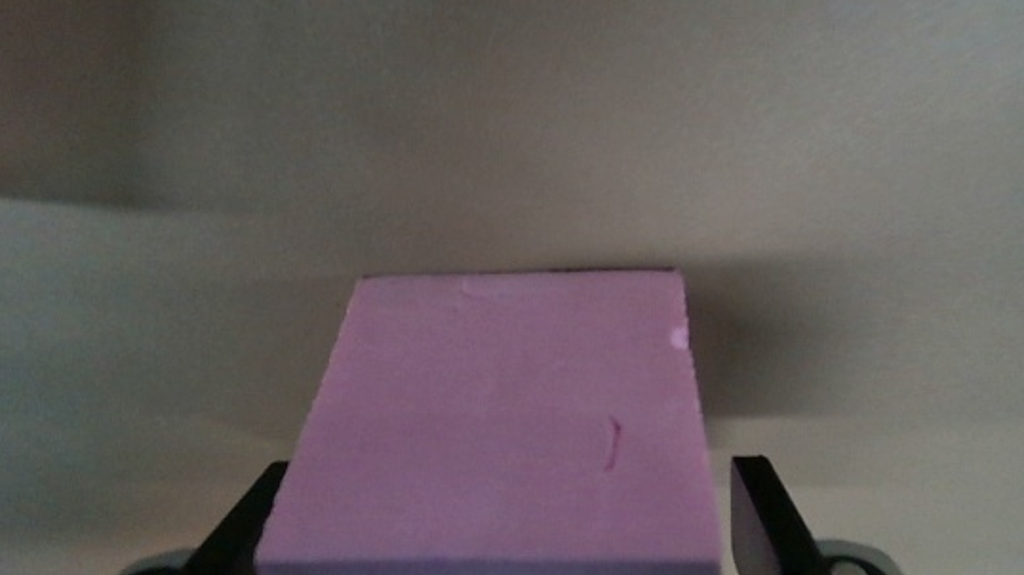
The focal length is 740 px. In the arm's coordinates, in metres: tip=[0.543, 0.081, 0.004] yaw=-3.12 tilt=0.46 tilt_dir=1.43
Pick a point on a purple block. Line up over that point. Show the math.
Purple block: at (497, 488)
Spot straight below the gripper: (529, 429)
Offset right in the picture ≈ 0.003 m
Offset up in the picture ≈ 0.047 m (measured parallel to the ground, though from here the point appears below the landing spot)
Picture right, in the arm's axes = (cos(yaw), sin(yaw)) = (cos(-3.12), sin(-3.12)) = (-1.000, -0.022)
Picture up, in the arm's axes = (-sin(yaw), cos(yaw)) = (0.022, -1.000)
Move = offset right * picture right + offset up * picture up = 0.003 * (-1.000, -0.022) + 0.047 * (0.022, -1.000) = (-0.002, -0.047) m
Target = tip + move = (0.543, 0.081) + (-0.002, -0.047) = (0.541, 0.034) m
Distance to move = sqrt((-0.002)^2 + (-0.047)^2) = 0.047 m
Lined up already (within 0.02 m)? 0.047 >= 0.02, so no
